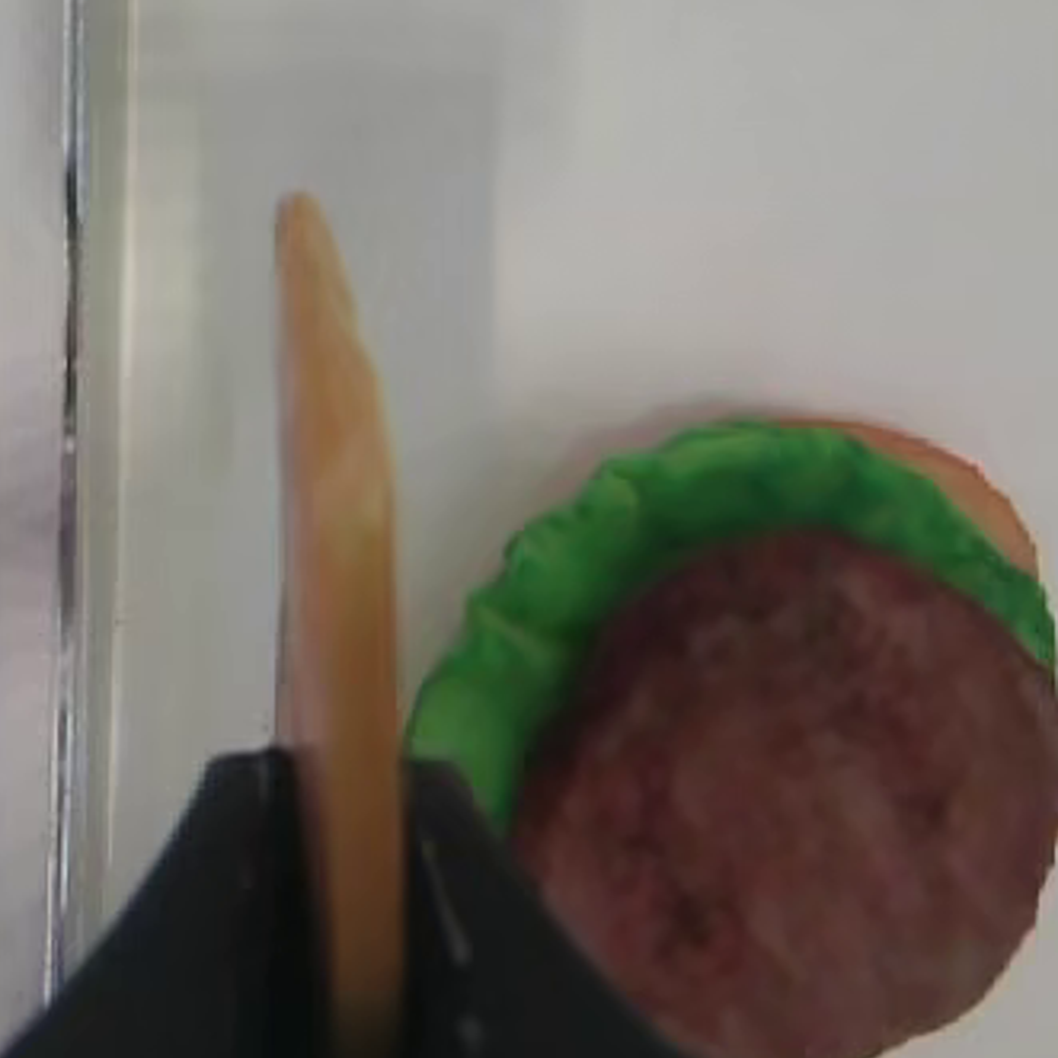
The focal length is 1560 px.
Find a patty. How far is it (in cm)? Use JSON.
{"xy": [807, 778], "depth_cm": 23.1}
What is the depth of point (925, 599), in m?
0.239
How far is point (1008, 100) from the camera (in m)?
0.273
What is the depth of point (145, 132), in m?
0.249
